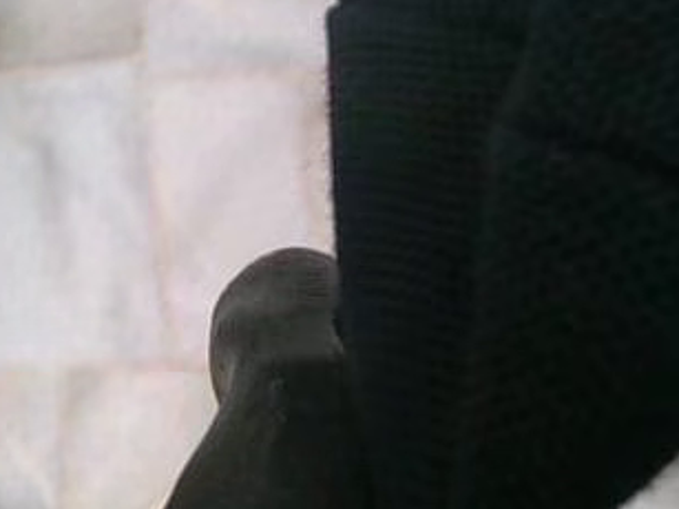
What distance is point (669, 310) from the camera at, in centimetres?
Depth: 6.9cm.

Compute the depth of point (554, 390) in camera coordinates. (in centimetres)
Point (554, 390) sits about 7.4cm away.

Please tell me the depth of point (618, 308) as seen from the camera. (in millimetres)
It's 70mm away.

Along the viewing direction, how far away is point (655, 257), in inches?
Depth: 2.7in.

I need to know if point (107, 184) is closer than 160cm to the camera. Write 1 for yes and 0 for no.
1

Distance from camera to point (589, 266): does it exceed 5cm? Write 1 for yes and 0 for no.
1

